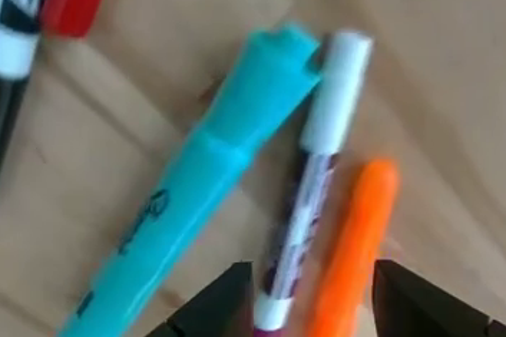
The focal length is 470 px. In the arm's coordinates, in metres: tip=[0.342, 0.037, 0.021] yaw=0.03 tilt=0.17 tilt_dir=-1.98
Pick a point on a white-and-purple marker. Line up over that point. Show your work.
White-and-purple marker: pixel (301, 207)
Spot straight below the gripper: (317, 221)
Gap right in the image ≈ -0.004 m
Gap up in the image ≈ 0.005 m
Image right, in the arm's axes = (cos(yaw), sin(yaw)) = (cos(0.03), sin(0.03)) = (1.000, 0.030)
Image up, in the arm's axes = (-sin(yaw), cos(yaw)) = (-0.030, 1.000)
Move = gap right * image right + gap up * image up = -0.004 * (1.000, 0.030) + 0.005 * (-0.030, 1.000) = (-0.004, 0.005) m
New position = tip + move = (0.342, 0.037) + (-0.004, 0.005) = (0.338, 0.042) m
Distance to move = sqrt((-0.004)^2 + 0.005^2) = 0.006 m
Lined up to begin with (within 0.02 m)? 0.006 < 0.02, so yes
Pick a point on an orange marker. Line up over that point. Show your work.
Orange marker: pixel (350, 271)
Spot straight below the gripper: (317, 221)
Gap right in the image ≈ 0.011 m
Gap up in the image ≈ -0.018 m
Image right, in the arm's axes = (cos(yaw), sin(yaw)) = (cos(0.03), sin(0.03)) = (1.000, 0.030)
Image up, in the arm's axes = (-sin(yaw), cos(yaw)) = (-0.030, 1.000)
Move = gap right * image right + gap up * image up = 0.011 * (1.000, 0.030) + (-0.018) * (-0.030, 1.000) = (0.012, -0.018) m
New position = tip + move = (0.342, 0.037) + (0.012, -0.018) = (0.354, 0.019) m
Distance to move = sqrt(0.012^2 + (-0.018)^2) = 0.022 m
Lined up to begin with (within 0.02 m)? 0.022 >= 0.02, so no
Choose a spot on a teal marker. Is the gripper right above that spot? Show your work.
Teal marker: pixel (187, 207)
Spot straight below the gripper: (317, 221)
Gap right in the image ≈ -0.034 m
Gap up in the image ≈ 0.009 m
Image right, in the arm's axes = (cos(yaw), sin(yaw)) = (cos(0.03), sin(0.03)) = (1.000, 0.030)
Image up, in the arm's axes = (-sin(yaw), cos(yaw)) = (-0.030, 1.000)
Move = gap right * image right + gap up * image up = -0.034 * (1.000, 0.030) + 0.009 * (-0.030, 1.000) = (-0.034, 0.008) m
New position = tip + move = (0.342, 0.037) + (-0.034, 0.008) = (0.308, 0.045) m
Distance to move = sqrt((-0.034)^2 + 0.008^2) = 0.035 m
Lined up (within 0.02 m)? 0.035 >= 0.02, so no
